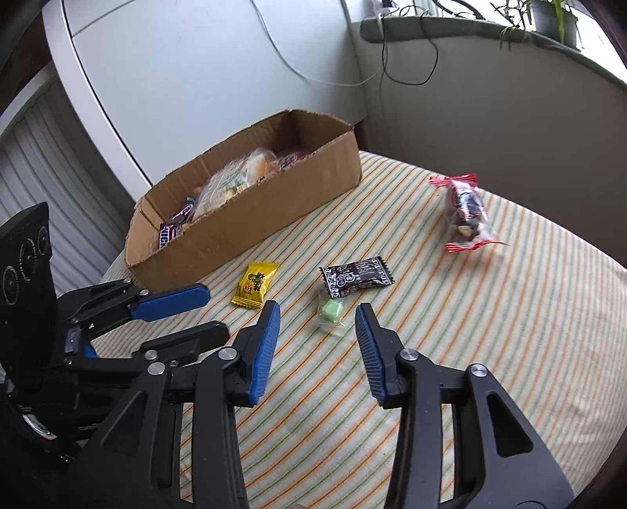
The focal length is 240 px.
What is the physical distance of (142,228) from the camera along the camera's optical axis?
0.25m

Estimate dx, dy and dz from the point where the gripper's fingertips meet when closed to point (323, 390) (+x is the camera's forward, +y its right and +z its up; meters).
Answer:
(0.007, 0.004, -0.056)

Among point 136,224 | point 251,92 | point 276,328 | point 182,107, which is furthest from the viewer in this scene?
point 251,92

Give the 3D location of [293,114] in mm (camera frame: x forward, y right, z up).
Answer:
(311, -31, 192)

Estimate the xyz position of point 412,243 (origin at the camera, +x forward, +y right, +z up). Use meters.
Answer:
(0.190, 0.081, 0.003)

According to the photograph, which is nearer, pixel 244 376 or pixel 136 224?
pixel 244 376

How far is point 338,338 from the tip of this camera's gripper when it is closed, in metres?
0.04

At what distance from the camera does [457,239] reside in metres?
0.16

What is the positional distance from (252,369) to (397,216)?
0.603 ft

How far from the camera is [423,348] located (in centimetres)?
13.7

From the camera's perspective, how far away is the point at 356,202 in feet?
0.78

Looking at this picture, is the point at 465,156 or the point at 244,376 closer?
the point at 244,376

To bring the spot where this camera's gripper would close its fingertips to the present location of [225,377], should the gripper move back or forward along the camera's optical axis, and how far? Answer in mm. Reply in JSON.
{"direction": "back", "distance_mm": 62}

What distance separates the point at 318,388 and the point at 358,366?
30 mm

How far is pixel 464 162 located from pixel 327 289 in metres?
0.59

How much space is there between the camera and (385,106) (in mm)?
591

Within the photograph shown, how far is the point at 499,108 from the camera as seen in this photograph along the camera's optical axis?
358mm

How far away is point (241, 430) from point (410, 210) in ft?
0.76

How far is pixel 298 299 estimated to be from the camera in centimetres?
18.6

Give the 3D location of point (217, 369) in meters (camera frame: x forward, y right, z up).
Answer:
(0.068, -0.032, -0.041)

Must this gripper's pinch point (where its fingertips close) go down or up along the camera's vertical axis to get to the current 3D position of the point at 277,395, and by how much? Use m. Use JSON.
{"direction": "down", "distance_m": 0.063}

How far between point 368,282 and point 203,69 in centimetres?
43.8

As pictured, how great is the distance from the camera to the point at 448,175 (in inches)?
23.68

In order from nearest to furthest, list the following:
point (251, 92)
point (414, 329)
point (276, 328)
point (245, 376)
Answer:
point (245, 376) < point (276, 328) < point (414, 329) < point (251, 92)

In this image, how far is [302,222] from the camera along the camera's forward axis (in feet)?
0.78

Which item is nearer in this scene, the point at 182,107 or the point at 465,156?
the point at 182,107

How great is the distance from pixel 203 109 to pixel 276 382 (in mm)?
437
